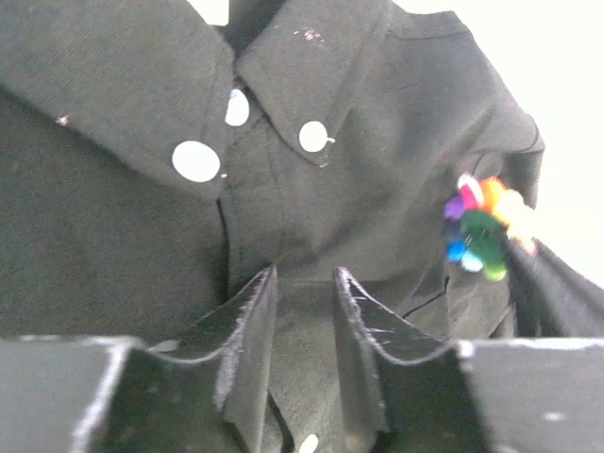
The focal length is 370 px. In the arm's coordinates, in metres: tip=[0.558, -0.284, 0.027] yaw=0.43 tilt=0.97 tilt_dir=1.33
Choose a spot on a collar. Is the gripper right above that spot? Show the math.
Collar: pixel (142, 75)
Going straight down, the gripper lands at: (294, 271)
Error right in the image ~ -0.058 m
Error up in the image ~ 0.067 m
Image right, in the arm's axes = (cos(yaw), sin(yaw)) = (cos(0.43), sin(0.43)) = (0.909, 0.417)
Image up, in the arm's axes = (-sin(yaw), cos(yaw)) = (-0.417, 0.909)
Move = error right * image right + error up * image up = -0.058 * (0.909, 0.417) + 0.067 * (-0.417, 0.909) = (-0.081, 0.037) m
Goal = tip + move = (0.558, -0.284) + (-0.081, 0.037) = (0.477, -0.247) m
Length of the move = sqrt((-0.081)**2 + 0.037**2) = 0.089 m
Lined up (within 0.02 m)? 0.089 >= 0.02, so no
